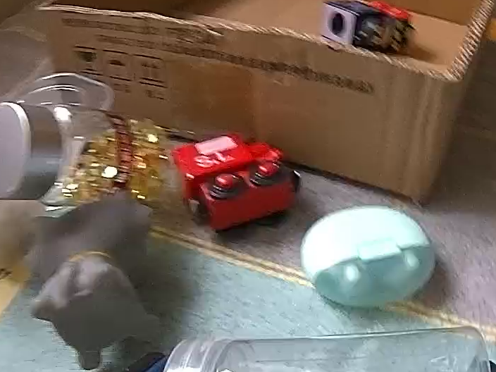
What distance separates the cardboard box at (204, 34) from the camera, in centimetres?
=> Its depth is about 24 cm.
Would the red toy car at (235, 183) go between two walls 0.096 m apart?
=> Yes
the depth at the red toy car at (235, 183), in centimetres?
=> Around 24 cm.
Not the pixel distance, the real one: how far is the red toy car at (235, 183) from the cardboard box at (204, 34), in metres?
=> About 0.08 m.
